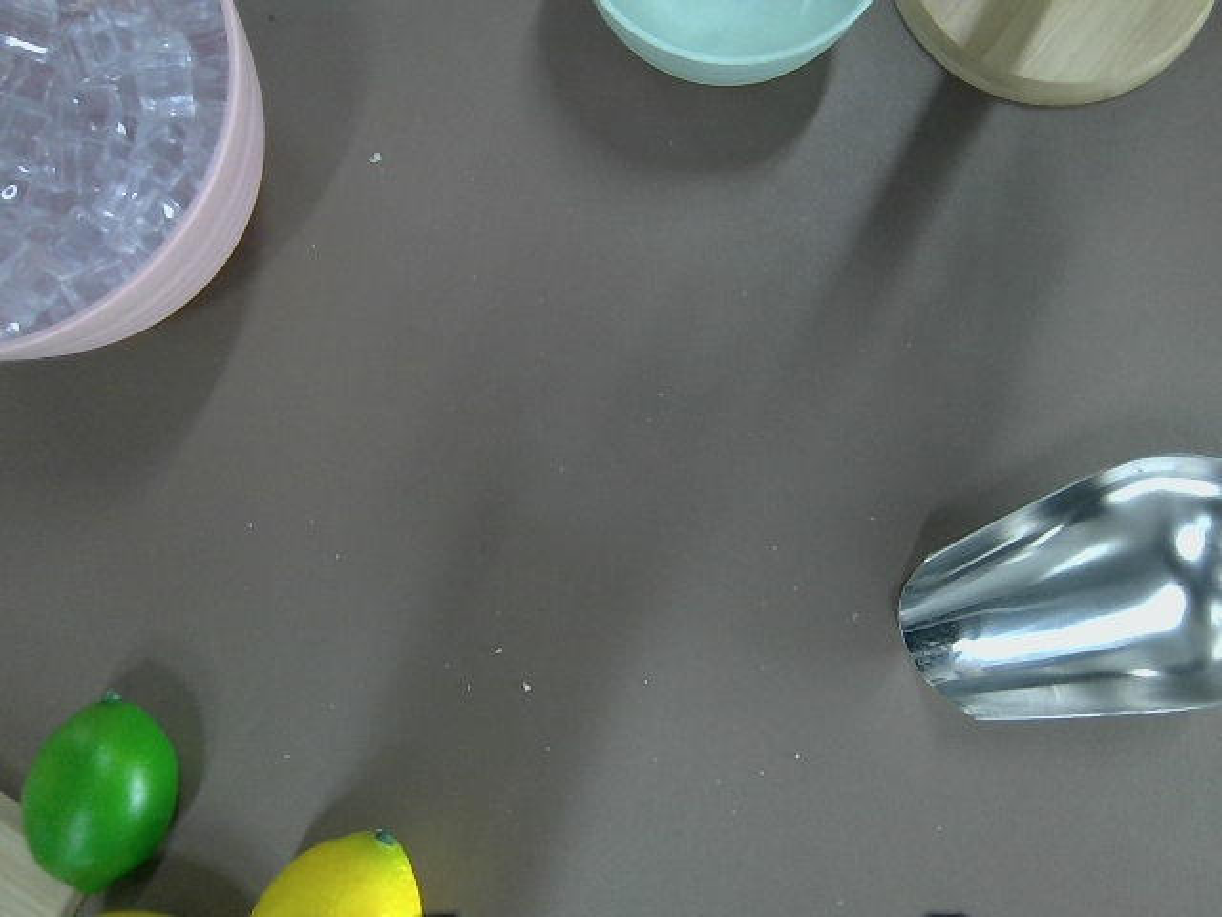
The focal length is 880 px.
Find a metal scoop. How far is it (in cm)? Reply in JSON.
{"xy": [1079, 606], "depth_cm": 35.6}
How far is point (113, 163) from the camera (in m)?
0.346
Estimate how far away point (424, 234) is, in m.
0.400
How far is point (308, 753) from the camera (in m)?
0.380
